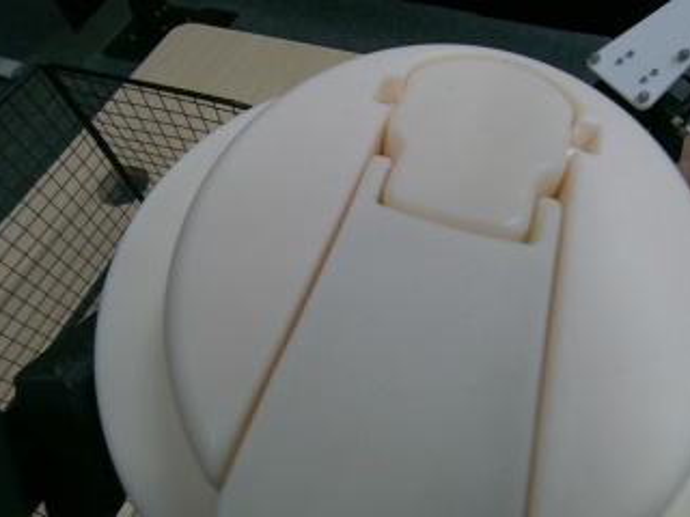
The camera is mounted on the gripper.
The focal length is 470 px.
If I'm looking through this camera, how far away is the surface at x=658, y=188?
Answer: 2.6 inches
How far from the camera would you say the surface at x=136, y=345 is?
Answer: 2.6 inches
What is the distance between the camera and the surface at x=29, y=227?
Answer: 17.4 inches
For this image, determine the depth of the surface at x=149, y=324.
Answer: 2.7 inches
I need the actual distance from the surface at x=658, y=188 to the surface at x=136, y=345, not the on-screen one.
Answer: 3.1 inches
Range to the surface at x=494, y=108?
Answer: 2.9 inches
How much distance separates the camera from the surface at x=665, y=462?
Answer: 1.9 inches
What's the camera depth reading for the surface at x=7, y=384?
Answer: 14.6 inches
